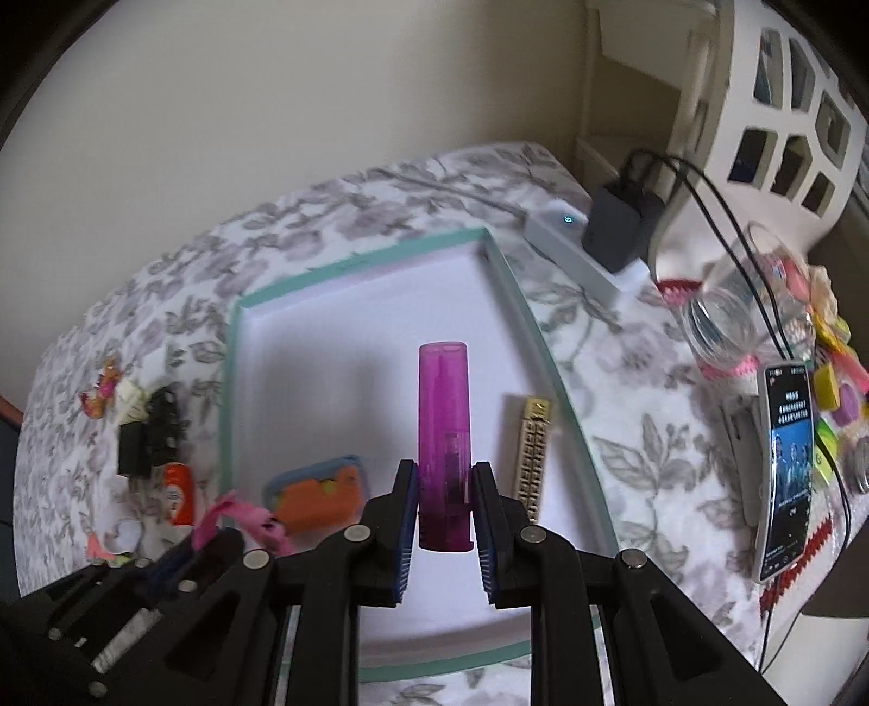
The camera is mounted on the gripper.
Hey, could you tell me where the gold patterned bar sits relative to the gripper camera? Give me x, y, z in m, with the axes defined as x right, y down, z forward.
(0.052, 0.039, 0.181)
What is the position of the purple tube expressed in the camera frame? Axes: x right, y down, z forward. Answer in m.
(0.001, 0.011, 0.122)
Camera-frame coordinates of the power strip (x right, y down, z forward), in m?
(0.107, -0.105, 0.247)
